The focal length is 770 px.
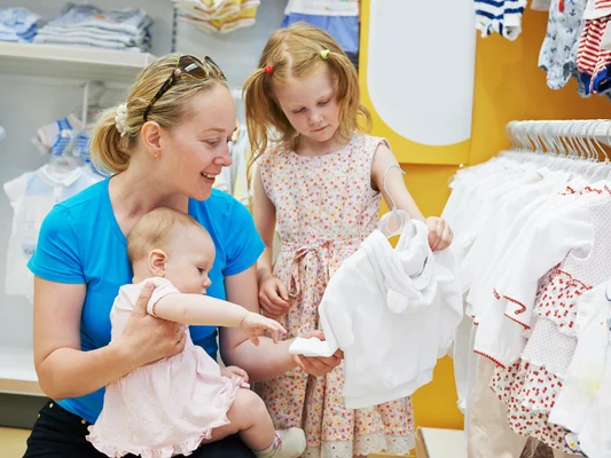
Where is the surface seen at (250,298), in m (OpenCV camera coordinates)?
(-0.13, 0.16, 1.79)

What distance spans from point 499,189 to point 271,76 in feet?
2.15

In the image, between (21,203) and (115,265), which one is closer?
(115,265)

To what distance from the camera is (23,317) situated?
3714 millimetres

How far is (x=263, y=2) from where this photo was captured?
3.53m

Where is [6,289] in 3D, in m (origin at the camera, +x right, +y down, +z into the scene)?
(-1.23, 0.25, 3.20)

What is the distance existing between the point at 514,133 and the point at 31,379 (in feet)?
6.80

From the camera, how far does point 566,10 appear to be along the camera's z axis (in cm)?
222

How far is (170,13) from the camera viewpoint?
11.8 ft

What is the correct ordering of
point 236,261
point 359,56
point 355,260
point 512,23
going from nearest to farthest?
1. point 355,260
2. point 236,261
3. point 512,23
4. point 359,56

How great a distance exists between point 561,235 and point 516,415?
362mm

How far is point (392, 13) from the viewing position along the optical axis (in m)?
2.78

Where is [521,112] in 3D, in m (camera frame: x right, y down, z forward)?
(0.77, -0.42, 2.75)

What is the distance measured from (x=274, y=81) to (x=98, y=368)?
2.86 ft

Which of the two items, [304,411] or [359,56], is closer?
[304,411]

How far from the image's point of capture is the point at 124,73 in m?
3.57

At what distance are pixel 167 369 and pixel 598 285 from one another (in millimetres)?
835

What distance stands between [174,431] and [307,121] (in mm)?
837

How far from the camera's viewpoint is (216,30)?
3.36m

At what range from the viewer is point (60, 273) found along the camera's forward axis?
5.14 ft

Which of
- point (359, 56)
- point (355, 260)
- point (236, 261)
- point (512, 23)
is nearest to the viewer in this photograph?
point (355, 260)

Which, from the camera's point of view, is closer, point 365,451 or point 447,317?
point 447,317

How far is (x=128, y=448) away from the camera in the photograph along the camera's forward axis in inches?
59.3
